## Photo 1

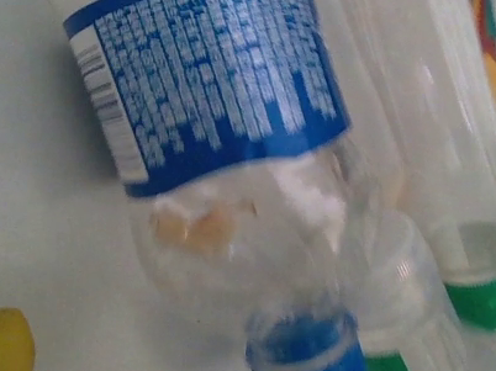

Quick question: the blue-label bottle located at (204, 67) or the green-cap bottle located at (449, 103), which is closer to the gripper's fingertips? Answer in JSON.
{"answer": "blue-label bottle"}

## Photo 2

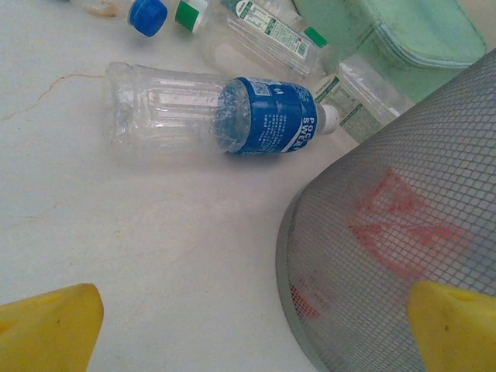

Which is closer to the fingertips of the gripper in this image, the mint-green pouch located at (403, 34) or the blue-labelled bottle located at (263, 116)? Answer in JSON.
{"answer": "blue-labelled bottle"}

